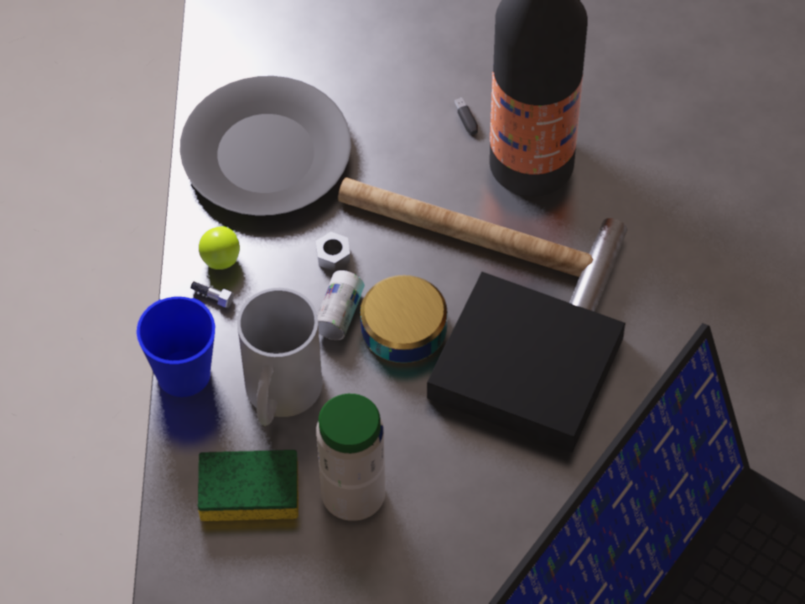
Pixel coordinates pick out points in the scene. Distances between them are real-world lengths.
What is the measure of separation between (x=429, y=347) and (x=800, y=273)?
38.4cm

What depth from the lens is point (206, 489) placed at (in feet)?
7.232

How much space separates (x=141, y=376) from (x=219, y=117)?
0.767 meters

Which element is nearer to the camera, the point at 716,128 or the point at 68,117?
the point at 716,128

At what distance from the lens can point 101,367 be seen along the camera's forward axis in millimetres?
3152

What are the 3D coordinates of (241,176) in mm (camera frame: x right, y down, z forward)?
(-166, -129, 2420)

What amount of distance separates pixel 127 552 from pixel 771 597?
1094 mm

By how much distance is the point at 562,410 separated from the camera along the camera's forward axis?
2241 mm

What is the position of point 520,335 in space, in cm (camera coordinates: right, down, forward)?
(11.4, 3.2, 228.5)

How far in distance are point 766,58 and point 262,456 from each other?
71.3 cm

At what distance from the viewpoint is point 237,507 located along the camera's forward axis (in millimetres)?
2195

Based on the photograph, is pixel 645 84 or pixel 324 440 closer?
pixel 324 440

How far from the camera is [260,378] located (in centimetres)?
218.6

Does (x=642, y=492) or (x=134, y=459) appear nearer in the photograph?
(x=642, y=492)

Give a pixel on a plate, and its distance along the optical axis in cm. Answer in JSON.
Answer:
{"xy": [265, 145], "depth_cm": 244.1}

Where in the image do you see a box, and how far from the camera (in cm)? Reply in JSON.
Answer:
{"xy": [526, 361], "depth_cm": 227.0}

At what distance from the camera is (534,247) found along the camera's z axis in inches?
92.42

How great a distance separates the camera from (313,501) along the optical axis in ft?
7.309

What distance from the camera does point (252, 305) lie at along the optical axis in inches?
87.44
